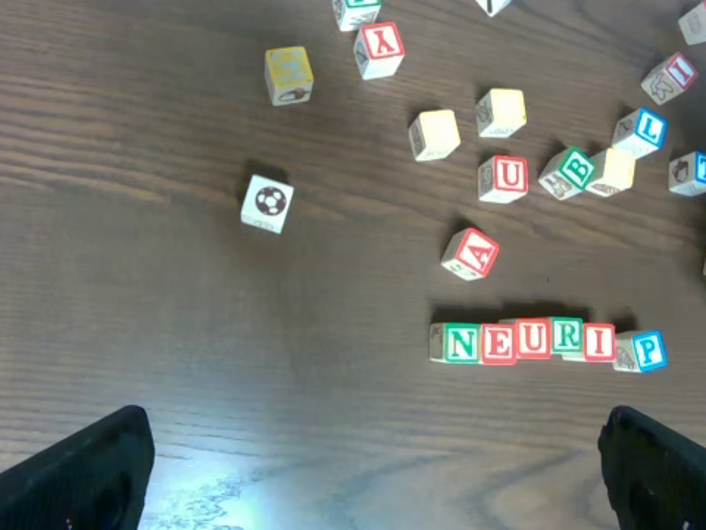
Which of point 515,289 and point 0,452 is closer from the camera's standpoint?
point 0,452

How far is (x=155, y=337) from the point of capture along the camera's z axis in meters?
0.34

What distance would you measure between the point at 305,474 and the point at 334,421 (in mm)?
42

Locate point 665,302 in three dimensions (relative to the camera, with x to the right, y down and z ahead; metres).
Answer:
(0.293, 0.035, 0.433)

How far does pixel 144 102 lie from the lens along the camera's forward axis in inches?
14.16

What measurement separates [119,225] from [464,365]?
0.28 m

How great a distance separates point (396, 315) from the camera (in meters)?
0.38

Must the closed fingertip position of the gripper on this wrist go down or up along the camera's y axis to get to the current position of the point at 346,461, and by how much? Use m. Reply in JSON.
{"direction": "down", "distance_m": 0.112}

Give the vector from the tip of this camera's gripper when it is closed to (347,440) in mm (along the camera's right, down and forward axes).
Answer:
(-7, 97, 260)

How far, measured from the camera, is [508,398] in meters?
0.39

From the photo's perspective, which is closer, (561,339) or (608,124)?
(561,339)

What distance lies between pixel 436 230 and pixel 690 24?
36.7 centimetres

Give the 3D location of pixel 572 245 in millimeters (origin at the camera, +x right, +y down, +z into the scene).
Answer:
(198, -18, 420)

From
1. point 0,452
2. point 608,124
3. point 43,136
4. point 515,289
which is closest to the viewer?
point 0,452

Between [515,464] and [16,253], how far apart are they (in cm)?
39.9

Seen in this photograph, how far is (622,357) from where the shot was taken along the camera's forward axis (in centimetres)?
39.2

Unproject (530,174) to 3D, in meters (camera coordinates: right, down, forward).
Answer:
(0.159, -0.081, 0.421)

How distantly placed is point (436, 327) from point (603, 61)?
322 millimetres

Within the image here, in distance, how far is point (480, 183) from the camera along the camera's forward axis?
0.40m

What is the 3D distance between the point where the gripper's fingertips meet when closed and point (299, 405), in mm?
269

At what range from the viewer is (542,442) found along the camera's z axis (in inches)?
15.25

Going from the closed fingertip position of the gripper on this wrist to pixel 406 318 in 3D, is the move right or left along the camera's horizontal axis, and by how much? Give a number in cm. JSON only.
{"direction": "right", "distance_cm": 4.0}

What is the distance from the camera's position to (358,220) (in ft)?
1.25

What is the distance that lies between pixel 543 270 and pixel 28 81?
1.389ft

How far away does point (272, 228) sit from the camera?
0.35m

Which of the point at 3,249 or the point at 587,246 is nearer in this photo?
the point at 3,249

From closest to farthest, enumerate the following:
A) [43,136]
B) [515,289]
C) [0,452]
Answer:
[0,452] < [43,136] < [515,289]
